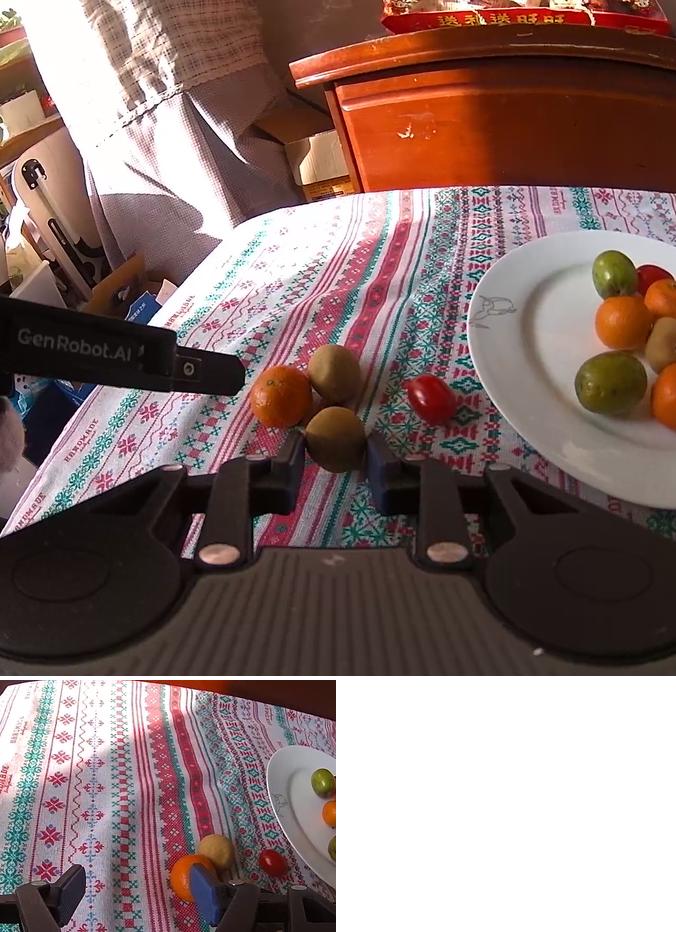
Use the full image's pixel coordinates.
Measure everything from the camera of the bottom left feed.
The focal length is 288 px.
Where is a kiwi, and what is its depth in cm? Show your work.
Pixel: (217, 850)
Opposite edges: (210, 860), (229, 839)
Span in the image = √((229 - 210)² + (860 - 839)²) = 28 px
True span ≈ 2.1 cm
Distance from the camera = focal length · true span / span in the image = 288 · 2.1 / 28 = 21.6 cm
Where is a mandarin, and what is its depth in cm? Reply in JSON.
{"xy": [182, 876], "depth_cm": 18.5}
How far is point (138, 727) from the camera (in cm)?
30.5
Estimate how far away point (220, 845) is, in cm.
20.0
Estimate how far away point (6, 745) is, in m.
0.256
